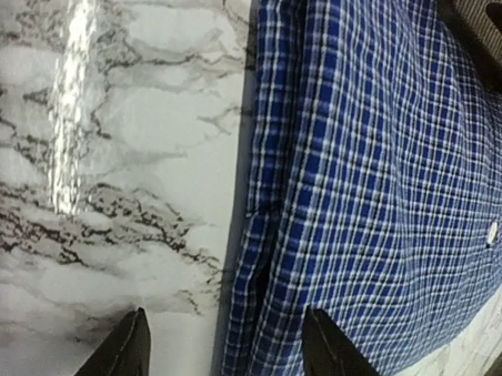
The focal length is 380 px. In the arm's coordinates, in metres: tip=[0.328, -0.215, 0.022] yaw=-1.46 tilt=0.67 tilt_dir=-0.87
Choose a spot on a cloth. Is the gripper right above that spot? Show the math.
Cloth: at (389, 161)
Spot straight below the gripper: (197, 306)
Error right in the image ≈ 0.062 m
Error up in the image ≈ 0.041 m
Image right, in the arm's axes = (cos(yaw), sin(yaw)) = (cos(-1.46), sin(-1.46)) = (0.111, -0.994)
Image up, in the arm's axes = (-sin(yaw), cos(yaw)) = (0.994, 0.111)
Move = error right · image right + error up · image up = 0.062 · (0.111, -0.994) + 0.041 · (0.994, 0.111) = (0.048, -0.057) m
Target = tip + move = (0.328, -0.215) + (0.048, -0.057) = (0.376, -0.272) m
Distance to move = √(0.048² + (-0.057)²) = 0.075 m
Lined up (within 0.02 m)? 0.075 ≥ 0.02, so no
